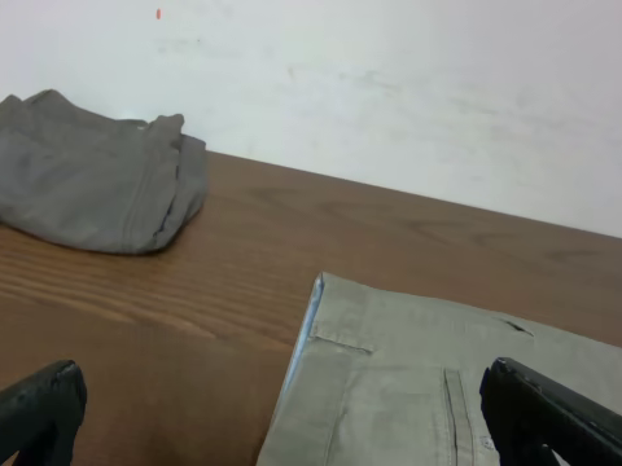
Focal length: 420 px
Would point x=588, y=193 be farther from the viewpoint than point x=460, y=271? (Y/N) Y
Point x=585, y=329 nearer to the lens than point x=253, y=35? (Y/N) Y
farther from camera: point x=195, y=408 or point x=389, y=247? point x=389, y=247
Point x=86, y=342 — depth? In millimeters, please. 282
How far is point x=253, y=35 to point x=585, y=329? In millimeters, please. 494
